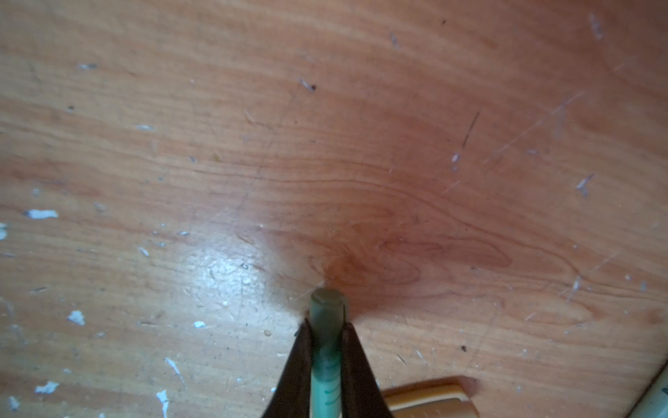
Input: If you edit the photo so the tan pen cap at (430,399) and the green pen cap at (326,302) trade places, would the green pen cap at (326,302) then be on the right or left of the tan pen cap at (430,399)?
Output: Right.
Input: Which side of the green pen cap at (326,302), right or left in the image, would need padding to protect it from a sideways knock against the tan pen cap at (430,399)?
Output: Right.
